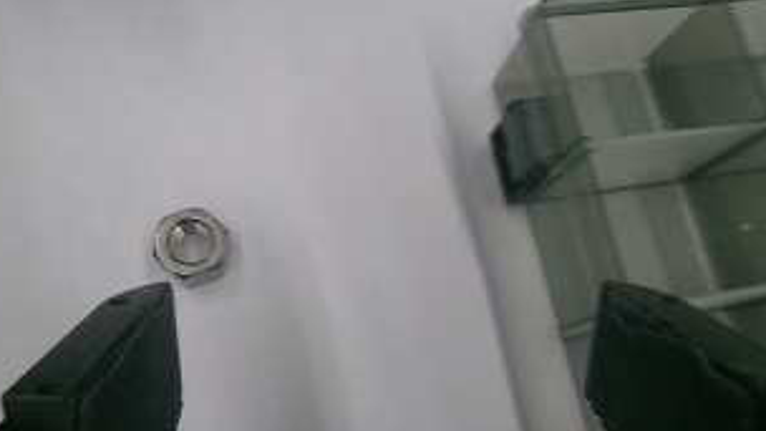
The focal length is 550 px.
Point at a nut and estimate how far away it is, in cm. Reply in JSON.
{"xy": [192, 243], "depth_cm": 17.5}
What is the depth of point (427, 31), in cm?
20.6
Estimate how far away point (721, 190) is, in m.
0.184
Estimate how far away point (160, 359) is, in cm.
8.6
